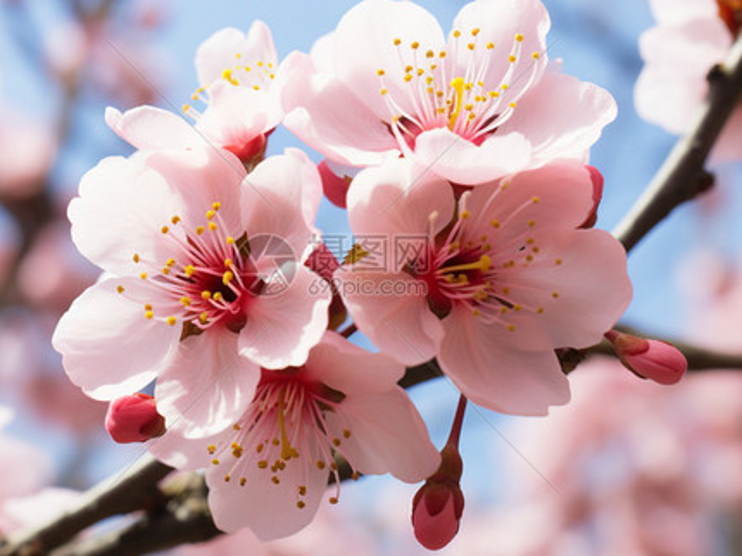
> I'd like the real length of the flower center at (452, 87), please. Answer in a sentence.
A ruler laid along the flower center at (452, 87) would read about 18 millimeters.
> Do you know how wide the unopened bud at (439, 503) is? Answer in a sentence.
To grasp the unopened bud at (439, 503), the gripper must open about 5 millimeters.
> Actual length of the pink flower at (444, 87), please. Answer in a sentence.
A ruler laid along the pink flower at (444, 87) would read about 35 millimeters.
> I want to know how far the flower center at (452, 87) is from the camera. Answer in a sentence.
From the viewpoint of this photo, the flower center at (452, 87) is 144 millimeters away.
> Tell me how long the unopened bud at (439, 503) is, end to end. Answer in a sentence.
The estimate for the length of the unopened bud at (439, 503) is 11 millimeters.
